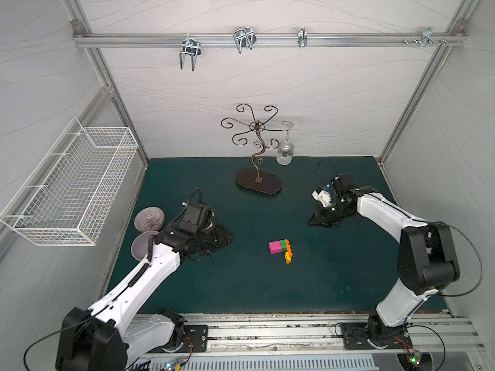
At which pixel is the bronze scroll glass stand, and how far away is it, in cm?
(252, 179), 112.9 cm
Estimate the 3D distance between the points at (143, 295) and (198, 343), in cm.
37.8
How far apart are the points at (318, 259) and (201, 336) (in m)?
0.456
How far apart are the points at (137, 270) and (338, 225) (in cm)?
62.6
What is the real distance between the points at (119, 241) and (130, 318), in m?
0.655
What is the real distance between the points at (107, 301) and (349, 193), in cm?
61.1
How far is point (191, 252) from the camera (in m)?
0.604
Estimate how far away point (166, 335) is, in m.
0.616
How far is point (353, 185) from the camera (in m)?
0.767
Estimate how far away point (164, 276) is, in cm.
52.0
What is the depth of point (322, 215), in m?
0.818
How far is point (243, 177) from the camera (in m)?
1.143
